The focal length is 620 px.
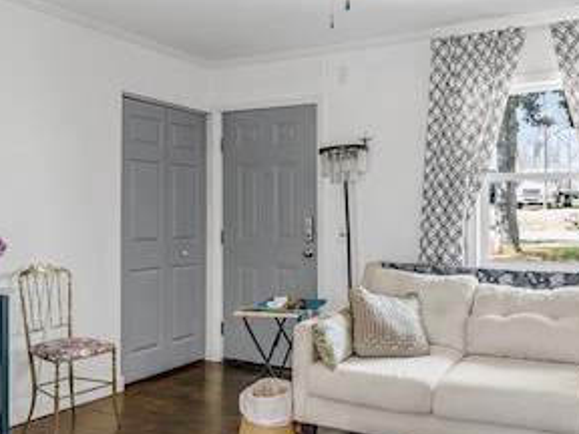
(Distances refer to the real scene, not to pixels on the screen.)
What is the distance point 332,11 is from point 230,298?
2.51 meters

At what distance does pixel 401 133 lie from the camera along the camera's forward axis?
4.41 meters

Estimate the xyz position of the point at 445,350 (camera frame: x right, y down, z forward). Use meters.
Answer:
(0.89, 0.76, 3.45)

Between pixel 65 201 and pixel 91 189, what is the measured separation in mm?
218

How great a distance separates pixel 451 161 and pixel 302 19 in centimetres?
137

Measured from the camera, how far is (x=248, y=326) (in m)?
4.82

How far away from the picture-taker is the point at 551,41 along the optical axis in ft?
12.5

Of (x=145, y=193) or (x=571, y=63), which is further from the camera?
(x=145, y=193)

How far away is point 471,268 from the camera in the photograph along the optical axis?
391 cm

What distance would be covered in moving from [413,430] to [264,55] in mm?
3175

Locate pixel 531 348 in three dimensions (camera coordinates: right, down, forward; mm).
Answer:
(1316, 712, 3240)

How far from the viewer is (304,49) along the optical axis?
4.80 meters

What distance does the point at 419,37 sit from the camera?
14.2 feet

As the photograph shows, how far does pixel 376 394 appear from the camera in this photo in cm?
308

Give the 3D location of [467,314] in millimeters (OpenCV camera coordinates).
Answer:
(1049, 570, 3542)

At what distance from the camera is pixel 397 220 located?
4412 millimetres

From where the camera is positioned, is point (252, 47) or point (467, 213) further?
point (252, 47)

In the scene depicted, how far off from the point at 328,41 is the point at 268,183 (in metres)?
1.22

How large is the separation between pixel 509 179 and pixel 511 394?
1728 millimetres

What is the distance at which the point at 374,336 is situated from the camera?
3368mm

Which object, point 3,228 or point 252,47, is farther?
point 252,47
